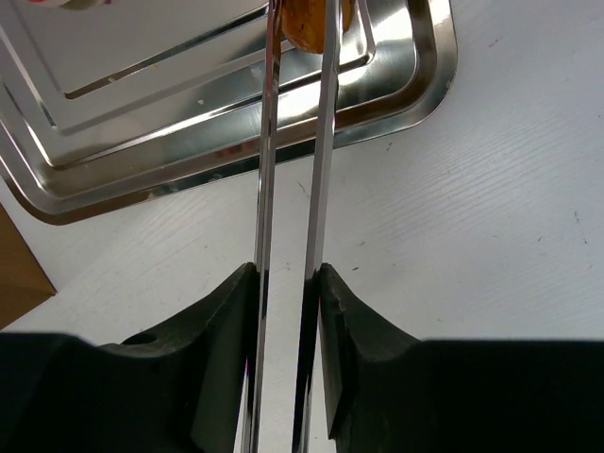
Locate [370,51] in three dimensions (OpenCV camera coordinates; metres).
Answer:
(0.039, -0.104, 0.211)

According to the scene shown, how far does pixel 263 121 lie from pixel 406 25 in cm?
10.0

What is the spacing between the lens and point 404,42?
0.20 meters

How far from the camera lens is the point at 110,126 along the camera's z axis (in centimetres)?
27.0

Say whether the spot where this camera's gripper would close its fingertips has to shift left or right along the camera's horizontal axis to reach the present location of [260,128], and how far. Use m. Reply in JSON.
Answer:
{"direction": "left", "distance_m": 0.022}

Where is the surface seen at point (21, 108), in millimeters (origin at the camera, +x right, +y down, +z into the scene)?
(-215, -95, 280)

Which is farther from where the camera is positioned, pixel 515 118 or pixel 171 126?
pixel 171 126

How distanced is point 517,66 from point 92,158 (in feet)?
0.97

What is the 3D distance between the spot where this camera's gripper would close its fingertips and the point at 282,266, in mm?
140

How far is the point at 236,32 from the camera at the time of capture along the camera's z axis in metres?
0.22

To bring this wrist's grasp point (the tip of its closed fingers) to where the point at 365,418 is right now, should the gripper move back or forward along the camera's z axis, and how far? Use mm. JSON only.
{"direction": "back", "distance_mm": 99}

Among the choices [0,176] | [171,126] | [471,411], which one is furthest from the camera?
[0,176]

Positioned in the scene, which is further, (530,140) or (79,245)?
(79,245)

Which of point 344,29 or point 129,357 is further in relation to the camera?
point 344,29

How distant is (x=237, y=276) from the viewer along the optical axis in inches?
5.07

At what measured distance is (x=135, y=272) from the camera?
0.33 meters

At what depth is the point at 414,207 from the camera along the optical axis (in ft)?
0.80

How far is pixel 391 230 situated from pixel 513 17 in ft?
0.45

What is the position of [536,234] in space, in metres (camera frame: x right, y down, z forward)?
(0.150, 0.002, 0.234)

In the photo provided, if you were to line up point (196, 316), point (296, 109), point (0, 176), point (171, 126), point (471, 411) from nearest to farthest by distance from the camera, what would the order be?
1. point (471, 411)
2. point (196, 316)
3. point (296, 109)
4. point (171, 126)
5. point (0, 176)

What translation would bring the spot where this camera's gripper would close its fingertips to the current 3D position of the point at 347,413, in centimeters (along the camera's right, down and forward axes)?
(1.4, 1.3, -9.0)

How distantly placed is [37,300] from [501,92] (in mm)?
412

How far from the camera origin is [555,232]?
0.23 meters

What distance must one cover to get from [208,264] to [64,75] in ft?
0.56

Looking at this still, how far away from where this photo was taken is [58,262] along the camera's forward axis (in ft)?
1.13

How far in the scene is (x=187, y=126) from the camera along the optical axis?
0.26m
